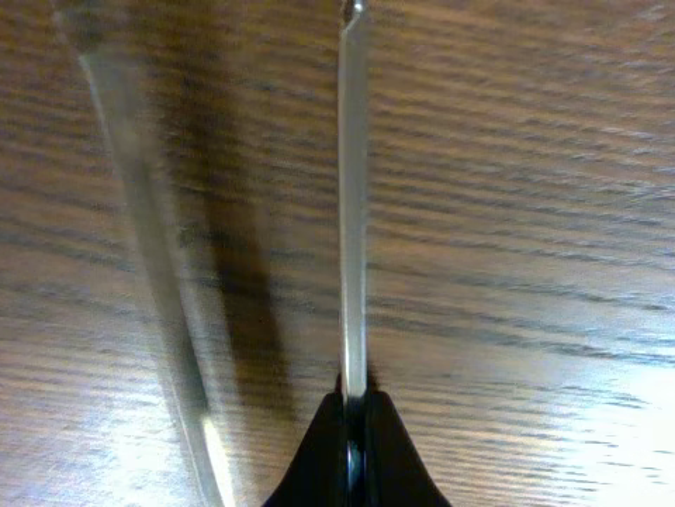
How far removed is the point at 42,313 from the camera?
101mm

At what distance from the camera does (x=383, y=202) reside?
8.7 cm

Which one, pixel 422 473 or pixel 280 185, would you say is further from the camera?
pixel 280 185

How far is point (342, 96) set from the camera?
0.082 metres

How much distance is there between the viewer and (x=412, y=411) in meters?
0.098

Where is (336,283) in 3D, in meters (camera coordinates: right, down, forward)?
(0.000, 0.006, 0.092)

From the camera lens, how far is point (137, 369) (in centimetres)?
10.2

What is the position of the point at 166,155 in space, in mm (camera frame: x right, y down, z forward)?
(-33, -19, 89)

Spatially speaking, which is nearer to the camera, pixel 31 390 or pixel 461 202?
pixel 461 202

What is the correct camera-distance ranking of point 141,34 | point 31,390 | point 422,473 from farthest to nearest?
1. point 31,390
2. point 141,34
3. point 422,473

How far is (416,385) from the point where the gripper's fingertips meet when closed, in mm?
14

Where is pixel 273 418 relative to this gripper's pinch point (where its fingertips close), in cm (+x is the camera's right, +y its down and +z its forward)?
(-1.8, 0.3, 0.7)

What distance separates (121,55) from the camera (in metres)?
0.085

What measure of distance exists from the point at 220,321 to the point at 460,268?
1.99 inches

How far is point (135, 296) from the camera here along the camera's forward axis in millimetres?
98

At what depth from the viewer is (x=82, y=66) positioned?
87 mm

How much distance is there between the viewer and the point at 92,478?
0.364ft

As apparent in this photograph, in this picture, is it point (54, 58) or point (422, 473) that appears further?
point (54, 58)

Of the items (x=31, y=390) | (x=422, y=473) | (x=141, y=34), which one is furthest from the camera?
(x=31, y=390)

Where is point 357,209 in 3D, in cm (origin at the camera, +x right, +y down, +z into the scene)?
(0.4, -0.8, 8.7)

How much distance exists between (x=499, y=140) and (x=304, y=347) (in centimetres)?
5.6

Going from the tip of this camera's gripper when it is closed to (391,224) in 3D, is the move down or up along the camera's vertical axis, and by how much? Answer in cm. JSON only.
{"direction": "up", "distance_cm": 3.9}

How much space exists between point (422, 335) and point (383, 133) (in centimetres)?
4.1

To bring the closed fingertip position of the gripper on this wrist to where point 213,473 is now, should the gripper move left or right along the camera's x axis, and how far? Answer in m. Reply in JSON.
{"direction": "left", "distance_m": 0.033}

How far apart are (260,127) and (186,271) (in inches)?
1.30

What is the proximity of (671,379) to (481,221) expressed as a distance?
5.3cm

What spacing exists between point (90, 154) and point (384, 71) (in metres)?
0.059
